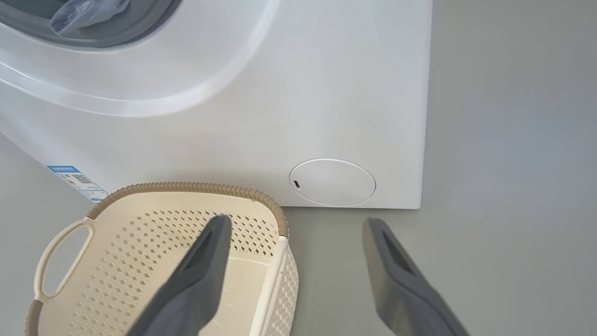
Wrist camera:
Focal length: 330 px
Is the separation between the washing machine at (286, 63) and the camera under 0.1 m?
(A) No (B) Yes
A
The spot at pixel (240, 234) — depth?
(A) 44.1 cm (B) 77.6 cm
A
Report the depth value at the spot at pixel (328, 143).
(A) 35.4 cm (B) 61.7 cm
A
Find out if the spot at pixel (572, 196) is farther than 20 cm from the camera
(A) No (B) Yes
B
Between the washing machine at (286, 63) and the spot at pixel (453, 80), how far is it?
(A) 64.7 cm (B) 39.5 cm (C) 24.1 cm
B
